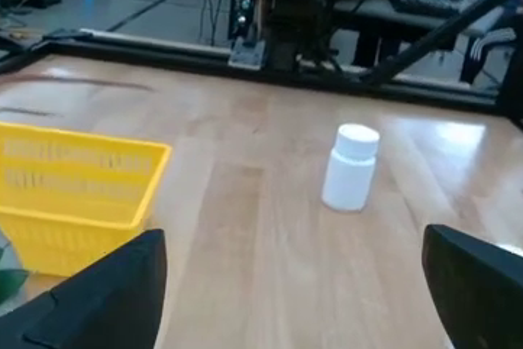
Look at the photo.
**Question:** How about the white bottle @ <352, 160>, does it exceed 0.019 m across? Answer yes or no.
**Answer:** Yes.

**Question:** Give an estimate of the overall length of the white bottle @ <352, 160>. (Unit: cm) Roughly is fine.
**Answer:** Around 8 cm, longest side.

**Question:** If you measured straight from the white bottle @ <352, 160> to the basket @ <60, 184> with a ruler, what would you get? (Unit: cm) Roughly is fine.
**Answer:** roughly 24 cm

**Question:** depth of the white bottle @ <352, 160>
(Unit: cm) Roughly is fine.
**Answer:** Maybe 40 cm.

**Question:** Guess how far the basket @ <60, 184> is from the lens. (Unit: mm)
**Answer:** Estimated at 377 mm.

